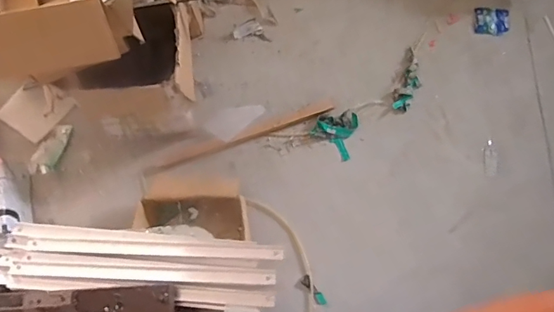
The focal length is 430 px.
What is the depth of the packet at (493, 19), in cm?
165.0
